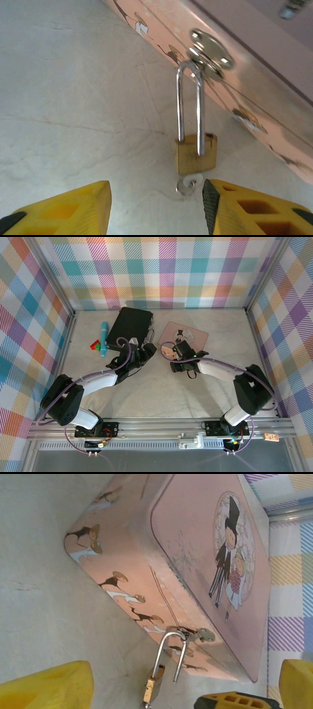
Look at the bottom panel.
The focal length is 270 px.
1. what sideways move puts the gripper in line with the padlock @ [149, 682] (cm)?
3.2cm to the left.
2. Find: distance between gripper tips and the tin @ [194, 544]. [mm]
131mm.
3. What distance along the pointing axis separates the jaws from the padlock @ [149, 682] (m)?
0.117m.
